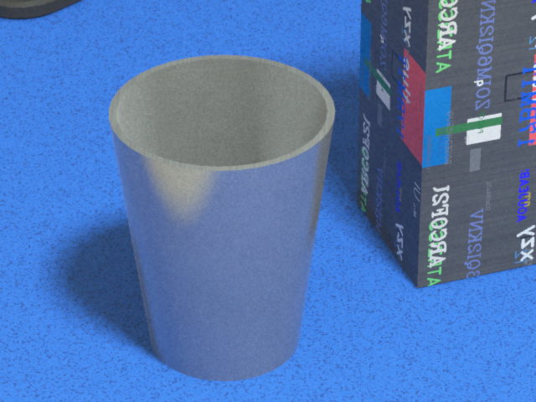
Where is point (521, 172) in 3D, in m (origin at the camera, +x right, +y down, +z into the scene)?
(0.105, -0.012, 0.970)

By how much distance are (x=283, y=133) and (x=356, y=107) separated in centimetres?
17.7

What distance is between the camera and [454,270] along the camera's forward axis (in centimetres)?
98.6

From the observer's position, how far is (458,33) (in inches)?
36.34

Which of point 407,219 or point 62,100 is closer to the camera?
point 407,219

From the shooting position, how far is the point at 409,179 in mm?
969

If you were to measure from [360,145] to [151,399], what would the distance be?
16.6cm

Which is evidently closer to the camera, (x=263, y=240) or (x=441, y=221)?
(x=263, y=240)

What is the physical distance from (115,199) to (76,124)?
2.70 inches

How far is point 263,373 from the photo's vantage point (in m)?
0.94

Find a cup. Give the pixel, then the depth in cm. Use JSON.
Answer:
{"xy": [223, 220], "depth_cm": 87.8}

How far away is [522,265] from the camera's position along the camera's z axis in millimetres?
997

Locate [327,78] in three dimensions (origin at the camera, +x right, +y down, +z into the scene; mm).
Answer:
(28, -59, 1133)

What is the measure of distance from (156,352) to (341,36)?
277 millimetres

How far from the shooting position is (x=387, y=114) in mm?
980

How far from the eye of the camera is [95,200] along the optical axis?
104.3 cm

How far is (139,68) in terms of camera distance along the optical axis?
1142mm

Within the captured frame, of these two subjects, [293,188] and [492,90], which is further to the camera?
[492,90]
